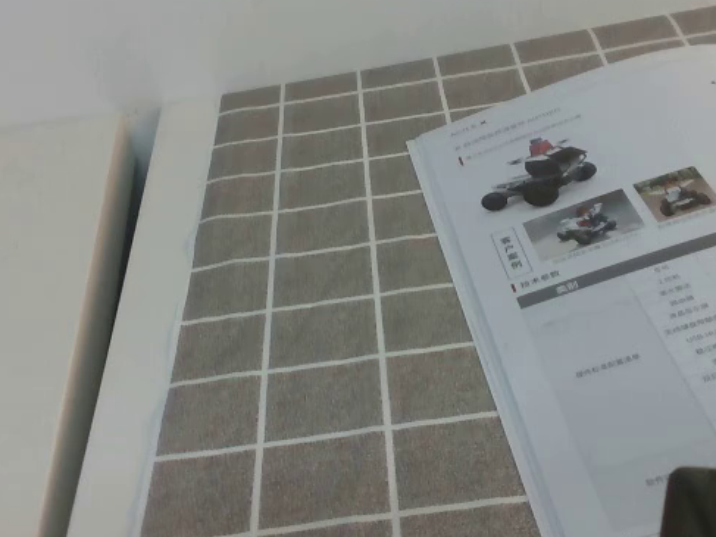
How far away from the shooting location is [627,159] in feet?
1.433

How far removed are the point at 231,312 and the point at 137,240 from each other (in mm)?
86

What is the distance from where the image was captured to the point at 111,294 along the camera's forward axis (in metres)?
0.452

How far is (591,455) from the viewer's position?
0.315m

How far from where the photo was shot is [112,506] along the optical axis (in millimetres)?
337

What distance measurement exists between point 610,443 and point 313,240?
0.186 m

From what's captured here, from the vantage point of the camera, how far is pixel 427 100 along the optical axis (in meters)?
0.527

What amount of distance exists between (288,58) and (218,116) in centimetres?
5.7

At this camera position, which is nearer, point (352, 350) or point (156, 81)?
point (352, 350)

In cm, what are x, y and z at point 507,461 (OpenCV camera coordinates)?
(5.5, 7.1, 32.2)

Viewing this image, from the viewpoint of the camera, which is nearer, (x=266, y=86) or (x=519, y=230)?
(x=519, y=230)

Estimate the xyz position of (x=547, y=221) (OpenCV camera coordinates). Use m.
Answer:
(0.089, -0.022, 0.415)

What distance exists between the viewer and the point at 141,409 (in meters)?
0.374

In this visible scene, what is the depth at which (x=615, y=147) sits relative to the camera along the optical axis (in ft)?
1.465

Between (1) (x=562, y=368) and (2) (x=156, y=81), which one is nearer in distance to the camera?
(1) (x=562, y=368)

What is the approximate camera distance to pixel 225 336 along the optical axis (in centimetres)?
40.0

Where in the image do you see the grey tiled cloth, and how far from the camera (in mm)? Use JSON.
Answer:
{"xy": [328, 430], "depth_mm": 348}

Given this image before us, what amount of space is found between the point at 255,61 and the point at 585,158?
0.220m
